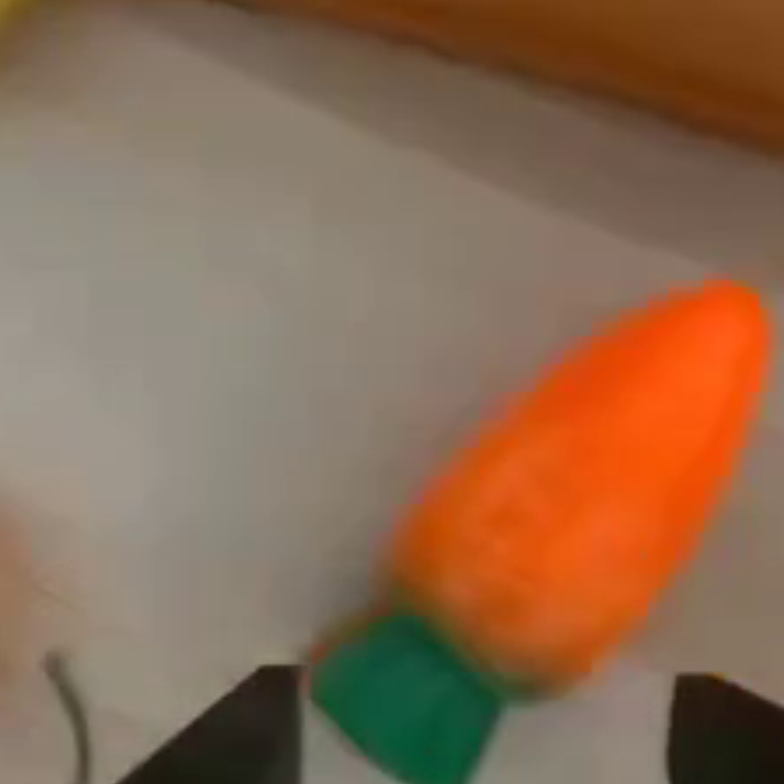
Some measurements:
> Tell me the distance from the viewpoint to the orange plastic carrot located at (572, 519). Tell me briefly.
About 171 mm from the camera.
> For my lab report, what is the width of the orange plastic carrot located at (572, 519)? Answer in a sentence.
It's about 37 mm across.
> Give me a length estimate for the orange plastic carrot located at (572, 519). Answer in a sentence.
It measures roughly 95 mm.
